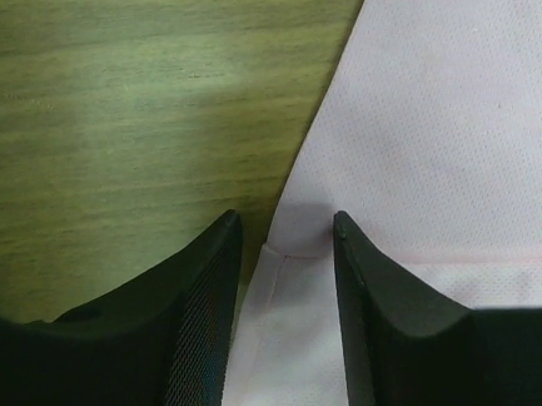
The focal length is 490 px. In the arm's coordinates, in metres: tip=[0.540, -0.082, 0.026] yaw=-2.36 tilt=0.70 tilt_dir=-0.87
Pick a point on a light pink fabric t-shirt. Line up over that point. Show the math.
Light pink fabric t-shirt: pixel (506, 133)
Where the gripper would land: (283, 215)
Gap right in the image ≈ 0.069 m
Gap up in the image ≈ 0.026 m
Image right, in the arm's axes = (cos(yaw), sin(yaw)) = (cos(-2.36), sin(-2.36)) = (-0.710, -0.704)
Image up, in the arm's axes = (-sin(yaw), cos(yaw)) = (0.704, -0.710)
Move = gap right · image right + gap up · image up = 0.069 · (-0.710, -0.704) + 0.026 · (0.704, -0.710) = (-0.031, -0.067) m
Target = tip + move = (0.540, -0.082) + (-0.031, -0.067) = (0.509, -0.149) m
Distance to move = √((-0.031)² + (-0.067)²) = 0.074 m
Already lined up (within 0.02 m)? 0.074 ≥ 0.02, so no
